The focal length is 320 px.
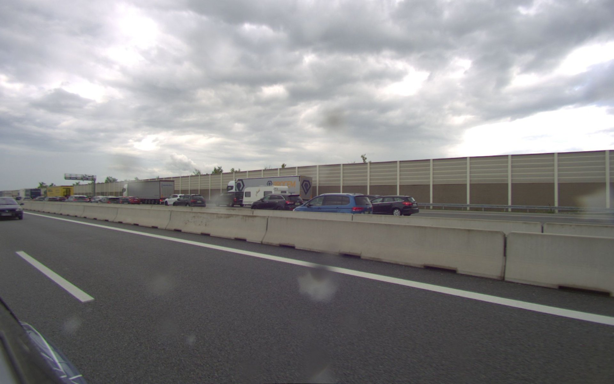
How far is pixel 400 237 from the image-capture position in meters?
6.61

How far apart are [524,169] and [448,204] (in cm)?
832

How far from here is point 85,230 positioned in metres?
13.8

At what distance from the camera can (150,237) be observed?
11.2 metres

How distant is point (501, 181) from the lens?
35091 millimetres

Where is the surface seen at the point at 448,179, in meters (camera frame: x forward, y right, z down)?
(37.90, 17.36, -1.35)

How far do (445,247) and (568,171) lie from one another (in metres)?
35.6

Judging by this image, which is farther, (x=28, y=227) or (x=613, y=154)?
(x=613, y=154)

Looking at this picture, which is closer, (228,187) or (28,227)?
(28,227)

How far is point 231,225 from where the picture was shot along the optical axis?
34.4ft

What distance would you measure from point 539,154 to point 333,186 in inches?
948

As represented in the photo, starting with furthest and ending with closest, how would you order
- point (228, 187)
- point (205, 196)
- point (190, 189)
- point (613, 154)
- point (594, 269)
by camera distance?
point (190, 189)
point (205, 196)
point (228, 187)
point (613, 154)
point (594, 269)

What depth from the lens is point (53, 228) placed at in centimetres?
1511

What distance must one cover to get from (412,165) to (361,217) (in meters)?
30.5

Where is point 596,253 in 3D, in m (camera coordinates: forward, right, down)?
(4.65, 4.29, 0.89)

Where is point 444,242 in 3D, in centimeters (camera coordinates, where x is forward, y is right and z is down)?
(605, 271, 95)

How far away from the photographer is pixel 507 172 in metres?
34.8

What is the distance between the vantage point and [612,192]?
3018 cm

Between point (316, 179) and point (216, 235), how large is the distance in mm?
37322

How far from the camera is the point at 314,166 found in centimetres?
4763

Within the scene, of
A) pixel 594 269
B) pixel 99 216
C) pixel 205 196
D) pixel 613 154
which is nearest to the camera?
pixel 594 269

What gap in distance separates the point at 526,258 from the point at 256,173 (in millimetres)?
52446
